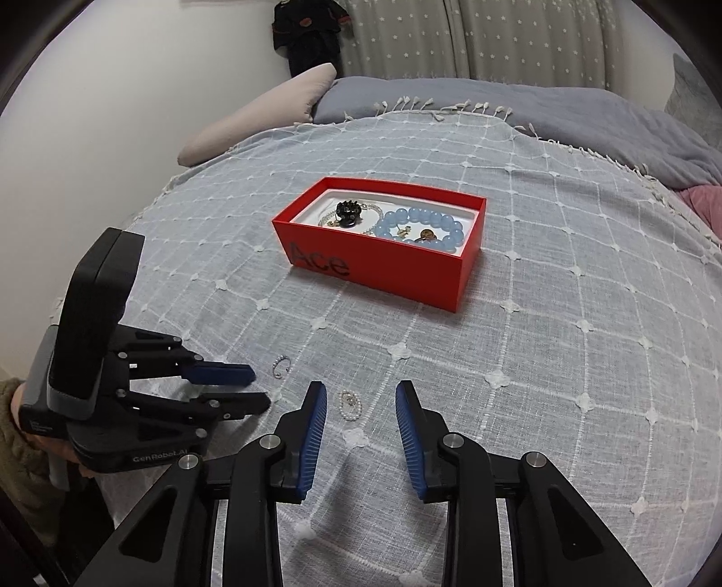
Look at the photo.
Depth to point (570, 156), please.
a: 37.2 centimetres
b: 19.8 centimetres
a
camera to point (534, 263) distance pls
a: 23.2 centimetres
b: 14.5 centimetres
a
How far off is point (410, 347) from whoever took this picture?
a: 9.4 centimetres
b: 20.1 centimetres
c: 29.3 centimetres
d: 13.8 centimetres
b
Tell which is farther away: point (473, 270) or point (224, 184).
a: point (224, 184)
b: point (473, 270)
a
